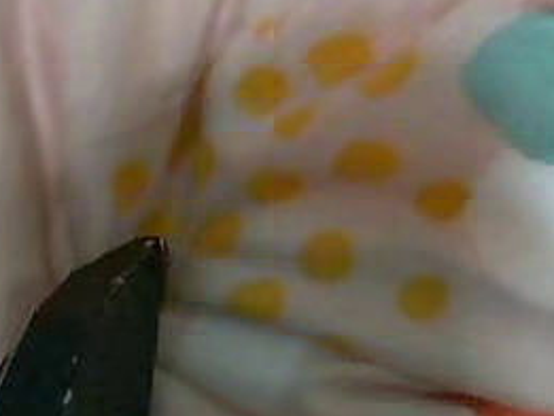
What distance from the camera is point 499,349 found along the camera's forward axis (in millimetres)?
94

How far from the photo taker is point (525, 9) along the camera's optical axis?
91mm

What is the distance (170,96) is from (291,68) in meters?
0.016

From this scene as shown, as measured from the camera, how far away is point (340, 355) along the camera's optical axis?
0.101m

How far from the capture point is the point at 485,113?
0.090 meters

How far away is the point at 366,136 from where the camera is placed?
0.316 feet

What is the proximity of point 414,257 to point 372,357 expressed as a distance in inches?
0.50

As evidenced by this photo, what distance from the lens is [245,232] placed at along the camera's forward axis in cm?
10.5

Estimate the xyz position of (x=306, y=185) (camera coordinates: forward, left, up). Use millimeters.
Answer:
(101, -4, 3)

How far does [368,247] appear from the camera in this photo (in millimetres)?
98

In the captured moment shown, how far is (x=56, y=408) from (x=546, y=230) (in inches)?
2.04

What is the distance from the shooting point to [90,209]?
111 mm

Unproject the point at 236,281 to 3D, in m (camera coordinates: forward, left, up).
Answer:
(0.105, 0.005, -0.009)

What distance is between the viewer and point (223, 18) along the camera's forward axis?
105mm

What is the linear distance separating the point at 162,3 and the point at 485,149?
0.139 ft

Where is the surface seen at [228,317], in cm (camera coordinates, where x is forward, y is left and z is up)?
(10.5, 0.6, -1.3)

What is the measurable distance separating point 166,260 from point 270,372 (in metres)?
0.019

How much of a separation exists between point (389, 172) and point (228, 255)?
0.023 meters
